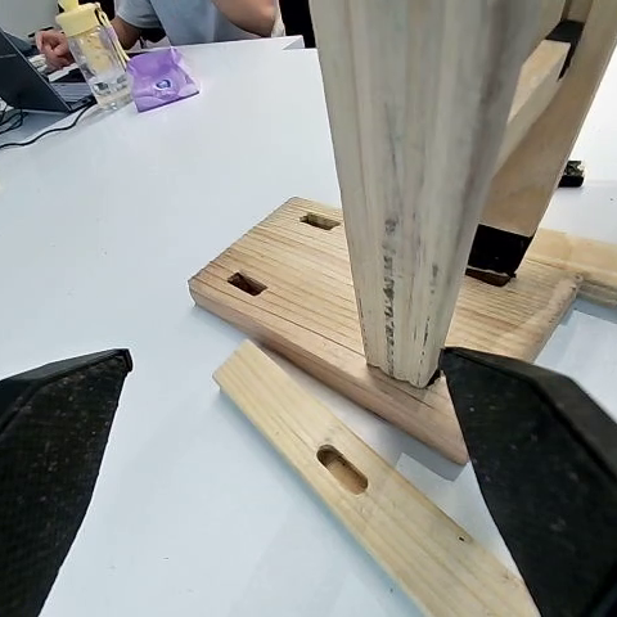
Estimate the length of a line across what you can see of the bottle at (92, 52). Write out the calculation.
Physical span ≈ 8.3 cm
Edges: (75, 61), (117, 40)
Span in the image = √((117 - 75)² + (61 - 40)²) = 47 px
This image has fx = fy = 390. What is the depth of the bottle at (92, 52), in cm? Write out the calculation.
Depth = focal length × physical span / span in the image = 390 × 8.3 / 47 = 68.9 cm
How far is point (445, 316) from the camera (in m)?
0.138
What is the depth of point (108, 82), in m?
0.726
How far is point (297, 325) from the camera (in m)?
0.232
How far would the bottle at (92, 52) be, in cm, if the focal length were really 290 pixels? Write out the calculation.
Depth = focal length × physical span / span in the image = 290 × 8.3 / 47 = 51.2 cm
